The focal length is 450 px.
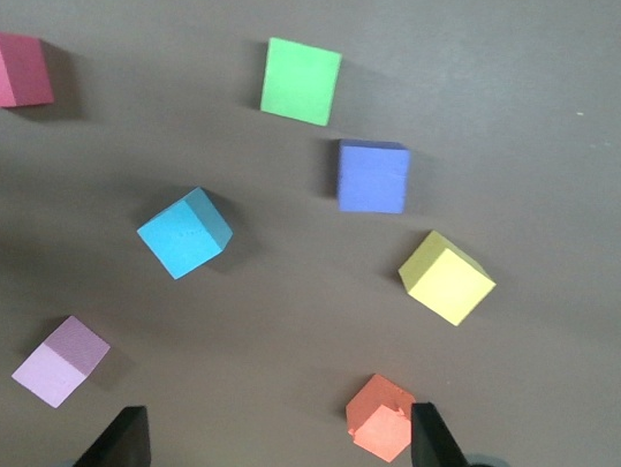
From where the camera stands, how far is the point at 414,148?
1.465ft

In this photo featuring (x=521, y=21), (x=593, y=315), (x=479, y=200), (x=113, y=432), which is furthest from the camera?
(x=593, y=315)

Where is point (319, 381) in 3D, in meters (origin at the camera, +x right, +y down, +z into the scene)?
(0.011, 0.179, 0.536)

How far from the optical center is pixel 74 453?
1.917 feet

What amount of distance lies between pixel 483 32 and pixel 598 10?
0.101 metres

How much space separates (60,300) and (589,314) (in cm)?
60.5

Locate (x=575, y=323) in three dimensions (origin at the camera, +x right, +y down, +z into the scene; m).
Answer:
(0.302, 0.102, 0.500)

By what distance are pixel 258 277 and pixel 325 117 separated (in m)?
0.200

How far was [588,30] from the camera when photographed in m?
0.407

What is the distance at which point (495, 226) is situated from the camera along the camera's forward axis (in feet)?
1.535

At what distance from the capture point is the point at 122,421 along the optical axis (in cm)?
13.4

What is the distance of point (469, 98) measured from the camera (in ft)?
1.409

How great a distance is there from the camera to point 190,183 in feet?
1.530

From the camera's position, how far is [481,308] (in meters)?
0.498

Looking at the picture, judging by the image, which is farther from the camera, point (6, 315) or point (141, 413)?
point (6, 315)

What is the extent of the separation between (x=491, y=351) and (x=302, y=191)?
0.288 metres

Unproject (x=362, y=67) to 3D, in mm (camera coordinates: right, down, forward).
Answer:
(49, -157, 425)

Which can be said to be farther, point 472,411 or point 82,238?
point 472,411

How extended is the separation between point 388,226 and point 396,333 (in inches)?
5.13

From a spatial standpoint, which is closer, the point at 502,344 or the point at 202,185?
the point at 202,185

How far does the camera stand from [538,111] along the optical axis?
43.0 centimetres

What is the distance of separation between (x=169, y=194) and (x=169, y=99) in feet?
0.313

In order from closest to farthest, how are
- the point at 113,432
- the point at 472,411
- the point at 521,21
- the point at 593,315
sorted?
1. the point at 113,432
2. the point at 521,21
3. the point at 593,315
4. the point at 472,411
